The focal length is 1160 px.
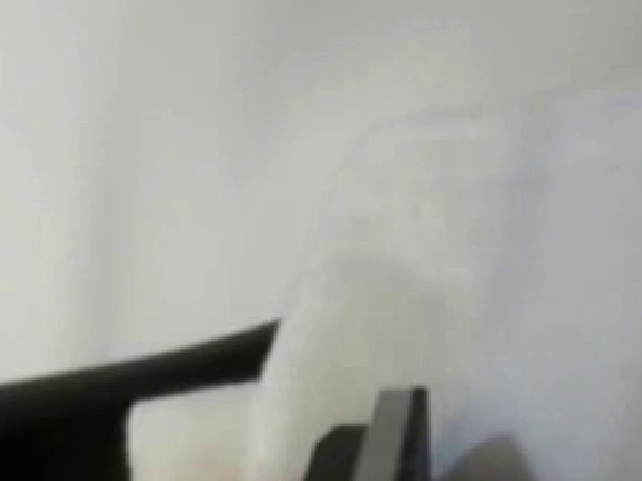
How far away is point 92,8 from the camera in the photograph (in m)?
0.230

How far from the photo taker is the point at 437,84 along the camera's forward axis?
8.25 inches

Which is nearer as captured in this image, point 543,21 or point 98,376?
point 98,376

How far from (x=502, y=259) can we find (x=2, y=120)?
116 millimetres

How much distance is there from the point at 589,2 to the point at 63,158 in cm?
10.1

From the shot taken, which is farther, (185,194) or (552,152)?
(185,194)

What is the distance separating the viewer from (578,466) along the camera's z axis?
5.37 inches

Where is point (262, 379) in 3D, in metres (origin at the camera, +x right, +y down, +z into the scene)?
(-0.008, 0.020, 0.169)

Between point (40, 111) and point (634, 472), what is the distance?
0.141 metres

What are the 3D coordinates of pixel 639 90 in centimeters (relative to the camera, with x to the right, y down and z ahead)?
(4.2, -2.0, 14.9)

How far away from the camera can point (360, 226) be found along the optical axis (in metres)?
0.168

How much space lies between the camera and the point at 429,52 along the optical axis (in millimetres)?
211

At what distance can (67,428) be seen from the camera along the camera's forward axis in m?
0.176

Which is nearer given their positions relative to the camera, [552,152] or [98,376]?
[552,152]

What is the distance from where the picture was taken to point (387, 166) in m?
0.169

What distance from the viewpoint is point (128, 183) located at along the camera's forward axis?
0.732ft

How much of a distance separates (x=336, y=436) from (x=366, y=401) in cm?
1.3

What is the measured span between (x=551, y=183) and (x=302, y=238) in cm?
6.9

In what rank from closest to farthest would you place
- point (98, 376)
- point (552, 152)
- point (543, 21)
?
1. point (552, 152)
2. point (98, 376)
3. point (543, 21)

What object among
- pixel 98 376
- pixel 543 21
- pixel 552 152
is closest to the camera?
pixel 552 152

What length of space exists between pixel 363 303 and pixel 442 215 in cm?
1.7

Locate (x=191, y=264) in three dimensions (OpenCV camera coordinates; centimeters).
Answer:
(-2.3, 0.4, 21.8)

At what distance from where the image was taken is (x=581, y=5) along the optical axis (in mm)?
205
